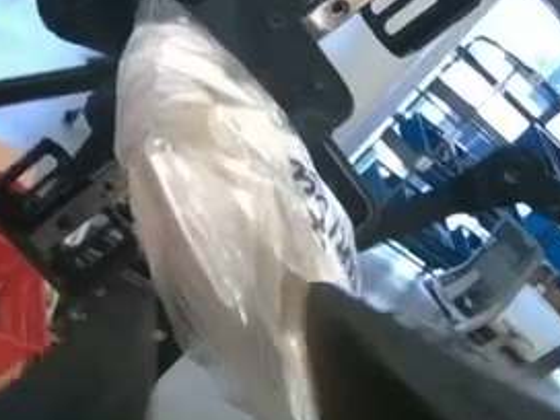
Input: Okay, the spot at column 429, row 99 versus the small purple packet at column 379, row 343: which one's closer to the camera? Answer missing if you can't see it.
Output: missing
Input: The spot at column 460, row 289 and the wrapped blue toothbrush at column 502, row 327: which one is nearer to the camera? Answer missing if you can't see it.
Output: missing
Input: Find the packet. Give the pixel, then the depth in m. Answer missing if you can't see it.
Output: column 227, row 211, 0.12 m
